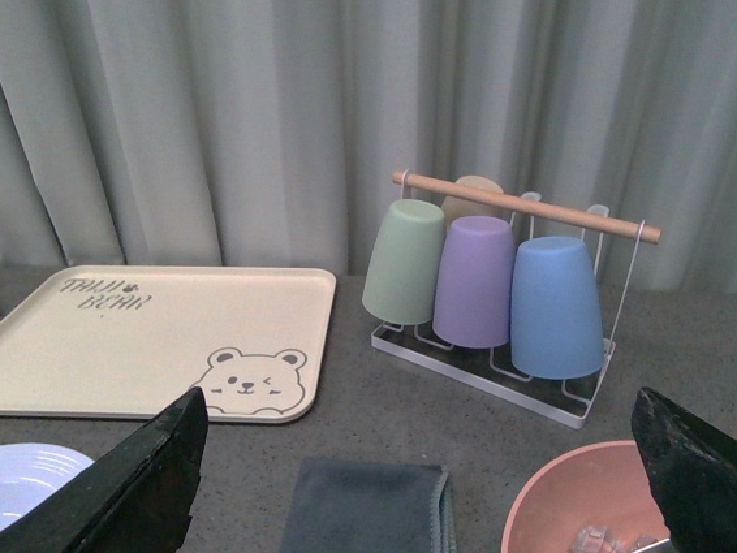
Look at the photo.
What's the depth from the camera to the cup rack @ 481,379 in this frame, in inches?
20.1 inches
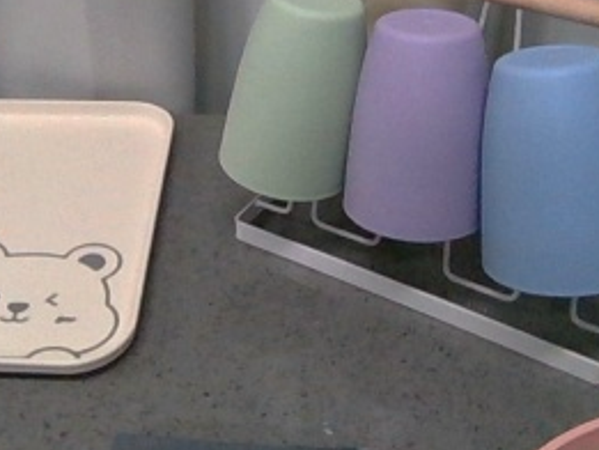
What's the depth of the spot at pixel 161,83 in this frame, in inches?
27.3 inches
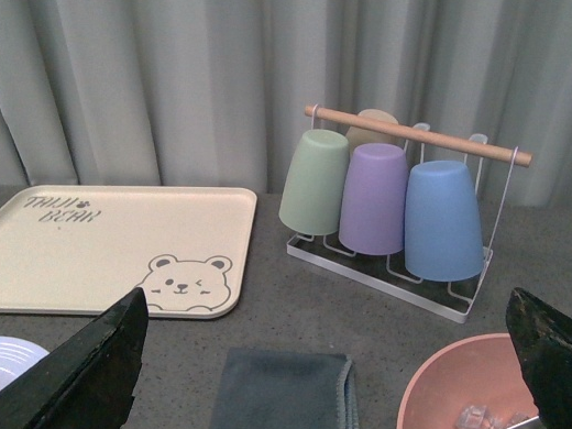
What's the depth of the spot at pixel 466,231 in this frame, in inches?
16.6 inches
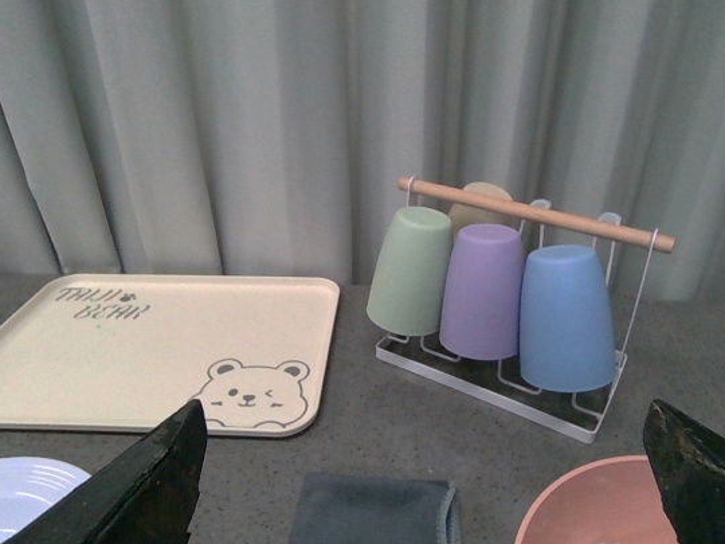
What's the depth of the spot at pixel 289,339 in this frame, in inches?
23.6 inches
